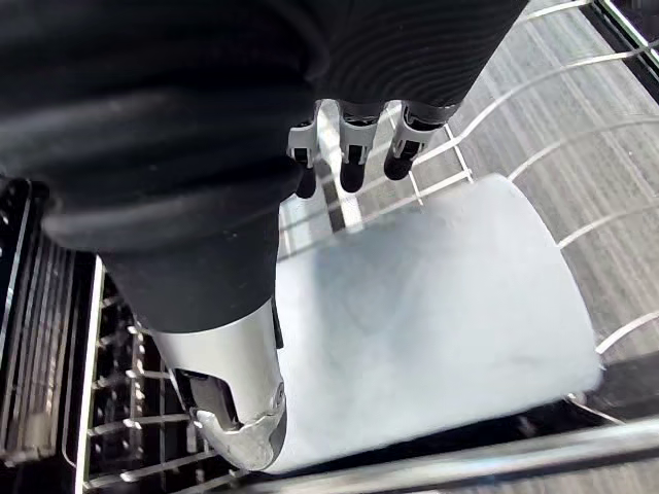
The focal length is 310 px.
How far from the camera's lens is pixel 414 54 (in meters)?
0.070

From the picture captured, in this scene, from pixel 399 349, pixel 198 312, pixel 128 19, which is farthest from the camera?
pixel 399 349

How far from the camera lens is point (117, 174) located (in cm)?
4.4

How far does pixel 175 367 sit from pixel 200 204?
42 mm

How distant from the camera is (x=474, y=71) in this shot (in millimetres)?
82

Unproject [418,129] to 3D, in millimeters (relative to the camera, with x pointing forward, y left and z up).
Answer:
(136, -42, 57)

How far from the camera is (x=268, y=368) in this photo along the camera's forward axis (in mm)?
77

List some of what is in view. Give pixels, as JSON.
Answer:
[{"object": "white cup", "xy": [443, 319]}]

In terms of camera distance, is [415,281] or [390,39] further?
[415,281]

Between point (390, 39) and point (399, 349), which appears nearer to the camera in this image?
point (390, 39)

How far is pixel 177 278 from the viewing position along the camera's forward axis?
5.5 centimetres

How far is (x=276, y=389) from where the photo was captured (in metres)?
0.083

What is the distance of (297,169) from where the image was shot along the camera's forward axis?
0.193 feet

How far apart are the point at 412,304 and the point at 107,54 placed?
5.88 inches

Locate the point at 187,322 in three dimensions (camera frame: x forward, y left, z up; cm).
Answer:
(6.1, 2.6, -1.3)

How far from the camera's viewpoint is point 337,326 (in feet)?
0.549

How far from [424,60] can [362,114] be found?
0.225 feet

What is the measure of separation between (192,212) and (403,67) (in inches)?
2.42
